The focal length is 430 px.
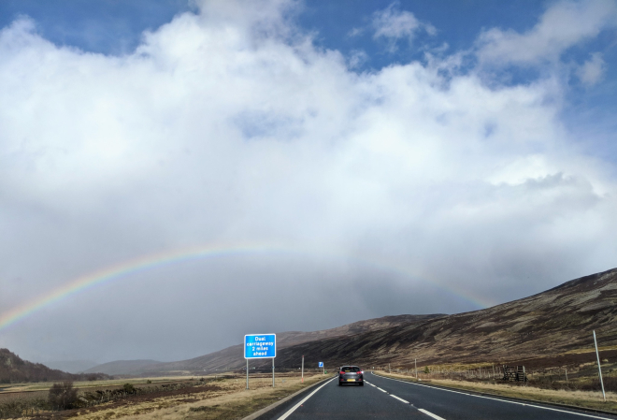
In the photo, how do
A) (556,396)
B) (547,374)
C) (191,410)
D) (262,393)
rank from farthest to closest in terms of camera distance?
(547,374), (262,393), (556,396), (191,410)

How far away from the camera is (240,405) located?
813 inches

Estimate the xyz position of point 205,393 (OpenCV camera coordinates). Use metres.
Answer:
(-10.48, 18.59, 43.88)

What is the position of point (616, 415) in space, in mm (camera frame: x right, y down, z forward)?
(11069, 7391, 15539)

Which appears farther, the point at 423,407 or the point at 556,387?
the point at 556,387

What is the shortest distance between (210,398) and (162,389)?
143 feet

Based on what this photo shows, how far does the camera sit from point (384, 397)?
81.9 feet

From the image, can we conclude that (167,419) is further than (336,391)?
No

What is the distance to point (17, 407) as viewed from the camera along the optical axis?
37.9 m

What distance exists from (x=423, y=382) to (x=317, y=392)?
2107cm

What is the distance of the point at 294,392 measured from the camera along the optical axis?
1187 inches

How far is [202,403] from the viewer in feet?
78.3

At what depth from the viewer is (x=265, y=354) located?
42.1 meters

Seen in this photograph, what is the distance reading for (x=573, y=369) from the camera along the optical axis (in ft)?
205

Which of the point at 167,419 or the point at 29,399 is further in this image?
the point at 29,399

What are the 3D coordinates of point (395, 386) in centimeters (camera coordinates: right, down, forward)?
(754, 1523, 3728)

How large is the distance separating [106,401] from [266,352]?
712 inches

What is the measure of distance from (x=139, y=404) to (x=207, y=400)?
10.3 metres

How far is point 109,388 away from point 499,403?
7197 centimetres

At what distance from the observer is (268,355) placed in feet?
136

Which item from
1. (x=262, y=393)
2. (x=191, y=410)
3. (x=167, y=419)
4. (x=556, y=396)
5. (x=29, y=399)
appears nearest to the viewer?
(x=167, y=419)

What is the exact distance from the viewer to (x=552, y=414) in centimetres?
1619

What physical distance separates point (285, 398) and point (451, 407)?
9.79 meters
